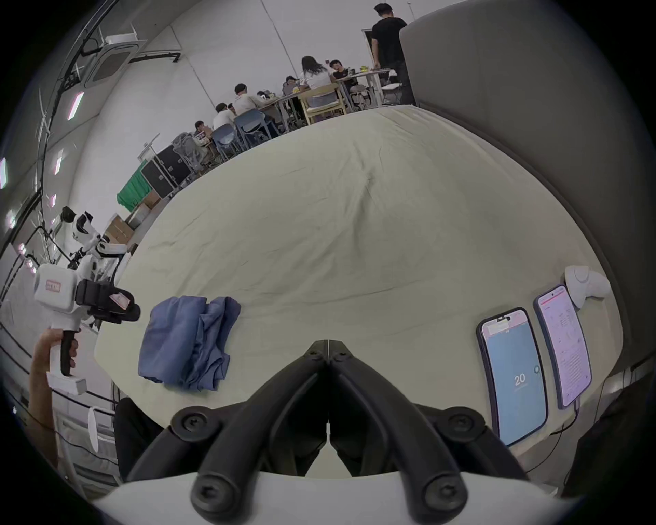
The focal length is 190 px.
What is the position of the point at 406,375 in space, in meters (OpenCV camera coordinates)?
(0.087, 0.125, 0.183)

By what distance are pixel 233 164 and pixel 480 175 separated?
1.264 meters

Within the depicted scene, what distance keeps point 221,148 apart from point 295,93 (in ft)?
5.514

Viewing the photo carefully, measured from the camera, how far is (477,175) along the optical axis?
32.9cm

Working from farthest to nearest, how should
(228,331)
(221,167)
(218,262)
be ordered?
1. (221,167)
2. (218,262)
3. (228,331)

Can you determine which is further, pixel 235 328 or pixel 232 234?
pixel 232 234

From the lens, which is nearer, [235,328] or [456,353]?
[456,353]

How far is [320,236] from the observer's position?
356mm

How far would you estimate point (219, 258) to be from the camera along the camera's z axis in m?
0.429

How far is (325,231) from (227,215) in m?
0.385

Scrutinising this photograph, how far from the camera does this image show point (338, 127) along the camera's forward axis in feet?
2.640

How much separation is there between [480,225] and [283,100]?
3.613 meters

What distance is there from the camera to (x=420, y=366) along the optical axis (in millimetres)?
184

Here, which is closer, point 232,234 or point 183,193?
point 232,234

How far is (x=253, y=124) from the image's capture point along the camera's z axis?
2.368m

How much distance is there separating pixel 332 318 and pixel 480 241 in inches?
10.14

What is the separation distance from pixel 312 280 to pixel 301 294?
0.028m

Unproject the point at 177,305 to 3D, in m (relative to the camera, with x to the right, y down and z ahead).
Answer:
(-0.266, 0.076, 0.274)

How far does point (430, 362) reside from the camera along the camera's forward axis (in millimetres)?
182

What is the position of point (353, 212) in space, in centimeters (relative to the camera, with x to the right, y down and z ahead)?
(5.0, -9.9, 37.0)

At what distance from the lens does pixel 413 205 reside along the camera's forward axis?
0.333 m

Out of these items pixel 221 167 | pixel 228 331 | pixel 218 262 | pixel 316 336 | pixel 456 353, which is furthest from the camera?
pixel 221 167

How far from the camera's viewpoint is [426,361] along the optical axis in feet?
0.604
